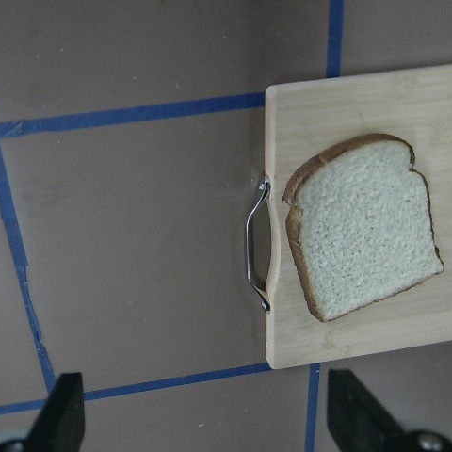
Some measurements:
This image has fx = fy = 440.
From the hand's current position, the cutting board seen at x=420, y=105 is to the right.
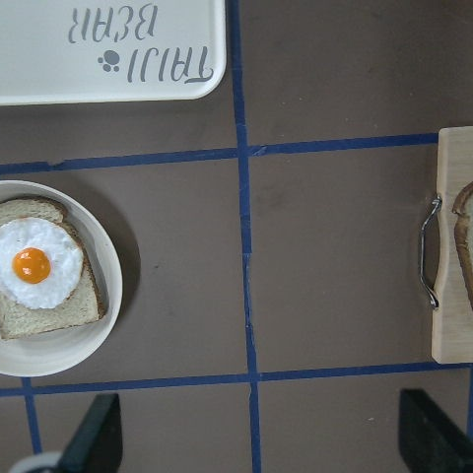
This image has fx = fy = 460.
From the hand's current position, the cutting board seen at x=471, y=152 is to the right.
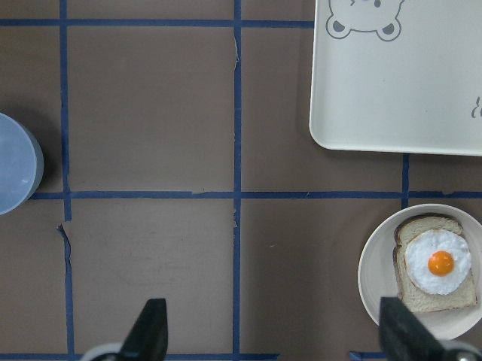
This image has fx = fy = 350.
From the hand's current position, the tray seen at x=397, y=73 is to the right.
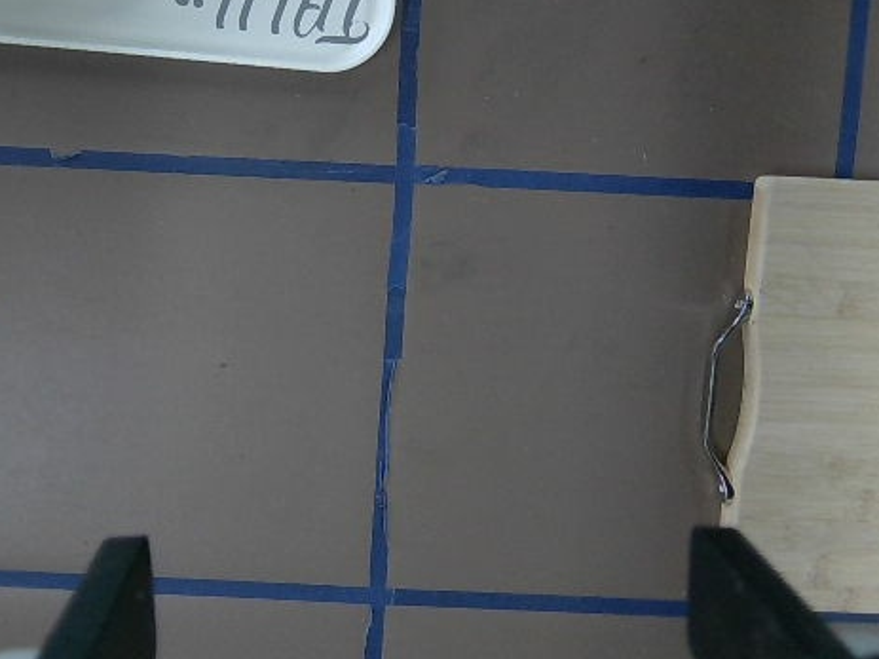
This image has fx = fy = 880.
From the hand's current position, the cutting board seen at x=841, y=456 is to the right.
